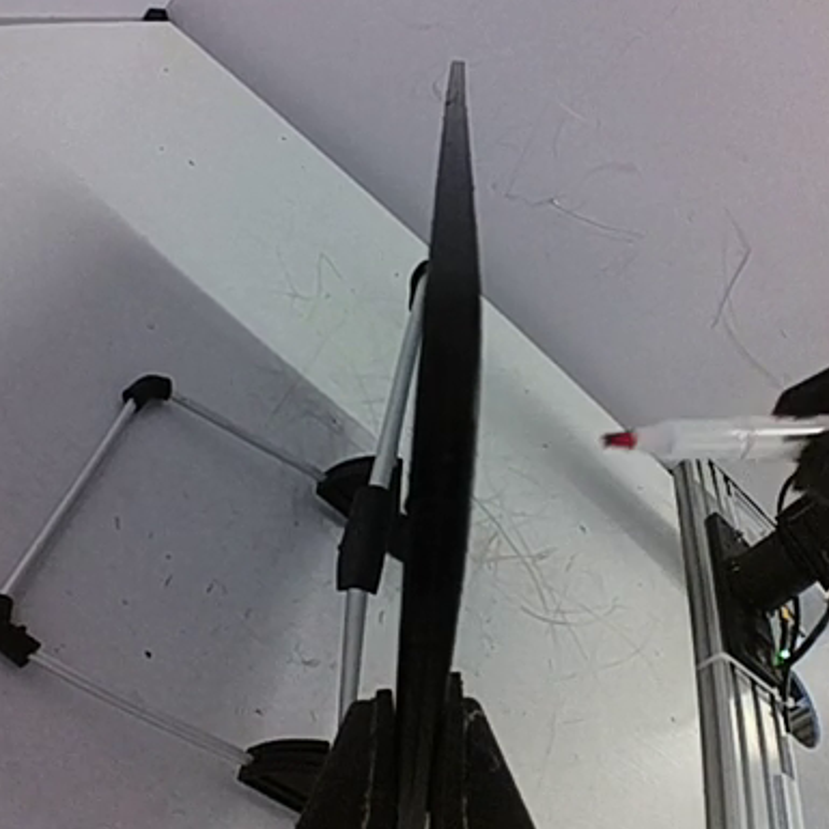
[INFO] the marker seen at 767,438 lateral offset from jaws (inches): 3 to the right
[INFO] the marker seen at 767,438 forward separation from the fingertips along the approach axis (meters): 0.07
